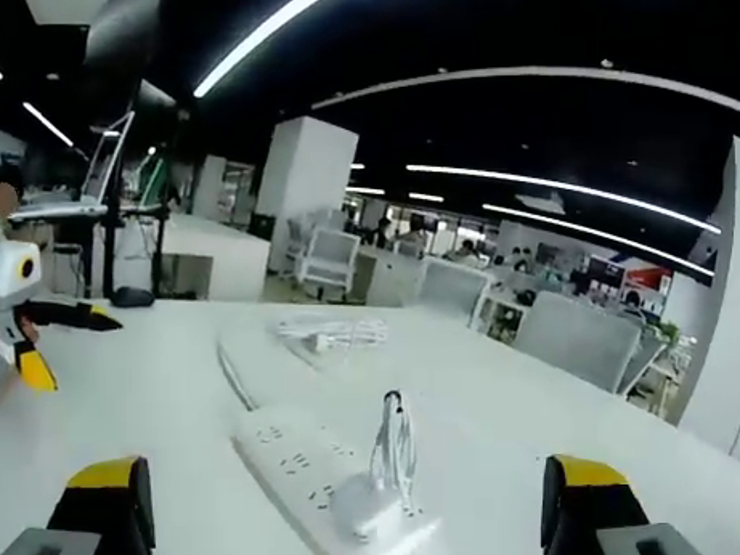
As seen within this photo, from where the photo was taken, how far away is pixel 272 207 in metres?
4.85

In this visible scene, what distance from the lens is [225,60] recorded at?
9.794 feet

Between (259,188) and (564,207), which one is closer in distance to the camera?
(564,207)

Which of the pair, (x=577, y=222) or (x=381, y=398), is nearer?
(x=381, y=398)

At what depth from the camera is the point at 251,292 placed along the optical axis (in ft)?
7.46

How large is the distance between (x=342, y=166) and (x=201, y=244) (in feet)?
11.29

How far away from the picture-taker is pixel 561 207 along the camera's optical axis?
155.51 inches

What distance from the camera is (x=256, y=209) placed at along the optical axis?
515.4 cm

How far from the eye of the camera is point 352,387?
485 millimetres

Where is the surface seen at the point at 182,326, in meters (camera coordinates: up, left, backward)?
(-0.083, 0.344, -0.551)

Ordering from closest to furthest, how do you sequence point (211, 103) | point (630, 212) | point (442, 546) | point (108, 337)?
point (442, 546)
point (108, 337)
point (630, 212)
point (211, 103)

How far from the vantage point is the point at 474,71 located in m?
2.58

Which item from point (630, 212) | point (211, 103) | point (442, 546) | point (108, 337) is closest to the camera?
point (442, 546)

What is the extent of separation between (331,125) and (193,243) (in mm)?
3578

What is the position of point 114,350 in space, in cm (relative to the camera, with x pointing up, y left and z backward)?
(-9.6, 37.2, -38.5)

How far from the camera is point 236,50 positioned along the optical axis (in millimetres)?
2749

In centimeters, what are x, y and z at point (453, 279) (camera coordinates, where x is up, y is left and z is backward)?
(-0.8, -50.6, -202.1)

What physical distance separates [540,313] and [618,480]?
1.22 meters

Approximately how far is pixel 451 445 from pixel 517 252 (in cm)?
460.9

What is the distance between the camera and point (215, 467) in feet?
0.82

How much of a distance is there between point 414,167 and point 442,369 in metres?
4.96

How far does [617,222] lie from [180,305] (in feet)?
15.98

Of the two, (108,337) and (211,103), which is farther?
(211,103)
